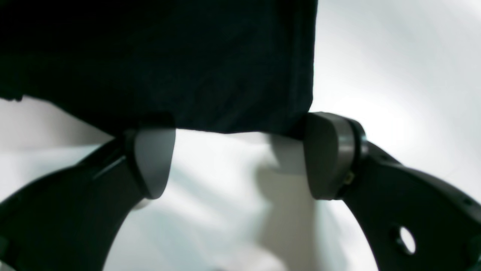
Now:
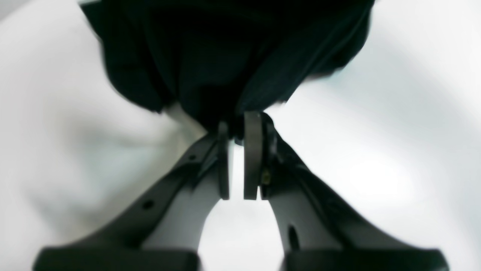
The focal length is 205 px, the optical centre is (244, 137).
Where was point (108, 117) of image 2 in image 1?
out of view
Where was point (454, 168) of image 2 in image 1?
out of view
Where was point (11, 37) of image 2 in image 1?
out of view
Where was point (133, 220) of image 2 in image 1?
on the gripper
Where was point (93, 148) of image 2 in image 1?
out of view
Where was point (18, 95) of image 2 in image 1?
out of view
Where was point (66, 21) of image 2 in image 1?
out of view
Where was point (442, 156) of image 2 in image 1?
out of view
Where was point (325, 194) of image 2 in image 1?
on the gripper
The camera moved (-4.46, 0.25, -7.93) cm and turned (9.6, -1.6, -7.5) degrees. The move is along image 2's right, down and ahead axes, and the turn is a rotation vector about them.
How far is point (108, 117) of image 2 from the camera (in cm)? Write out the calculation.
Match in image 1: out of view, so can't triangulate
Depth ≈ 19.6 cm
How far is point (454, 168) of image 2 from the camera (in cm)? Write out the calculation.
Match in image 1: out of view, so can't triangulate
Depth ≈ 17.4 cm
